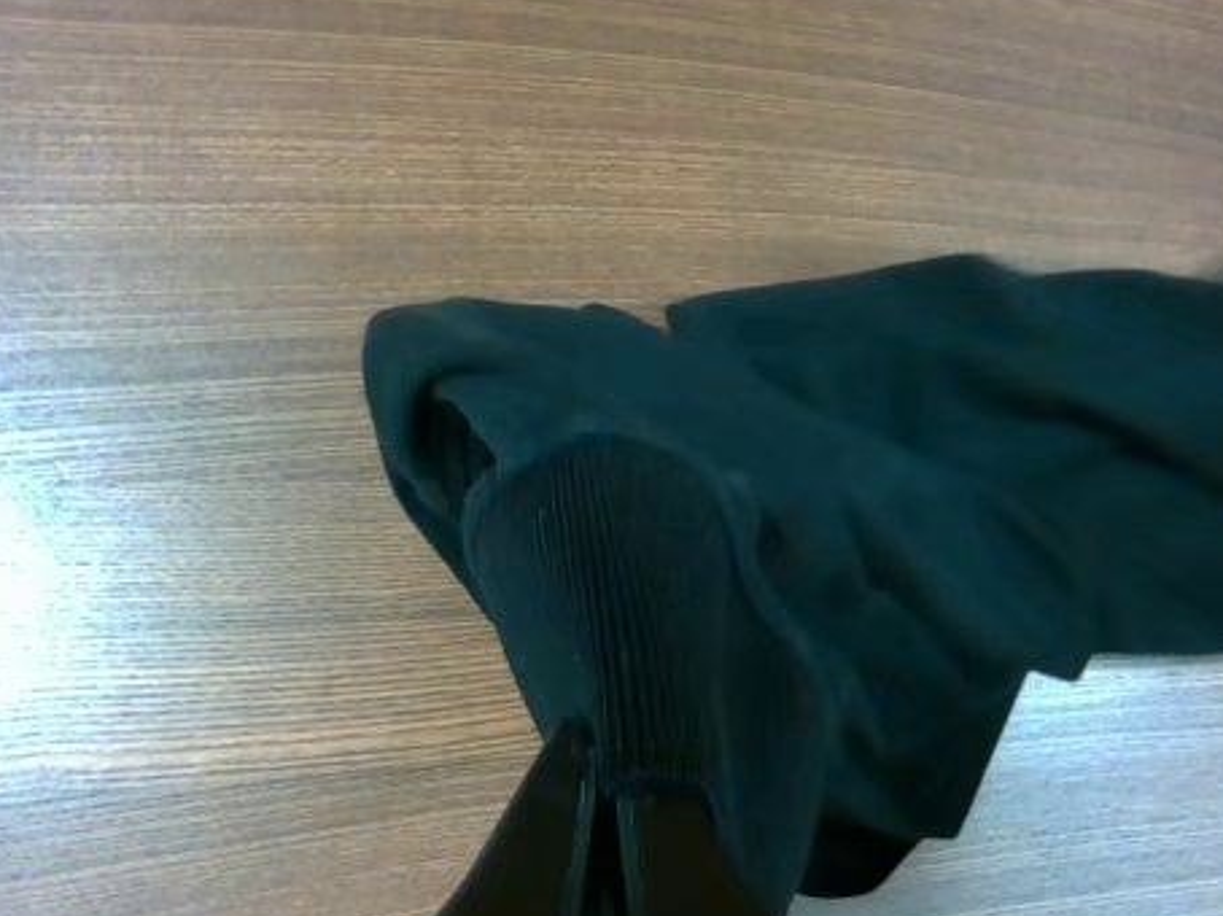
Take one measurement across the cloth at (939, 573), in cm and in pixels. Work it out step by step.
Real size ≈ 24.0 cm
Edges: (913, 266), (961, 827)
Size in the image = √((961 - 913)² + (827 - 266)²) = 563 px
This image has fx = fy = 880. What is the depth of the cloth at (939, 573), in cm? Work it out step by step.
Depth = focal length · real size / size in the image = 880 · 24.0 / 563 = 37.5 cm
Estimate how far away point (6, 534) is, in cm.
28.9
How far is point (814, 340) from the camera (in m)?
0.365
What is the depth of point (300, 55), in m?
0.343
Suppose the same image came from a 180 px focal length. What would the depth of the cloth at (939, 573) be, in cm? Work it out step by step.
Depth = focal length · real size / size in the image = 180 · 24.0 / 563 = 7.7 cm
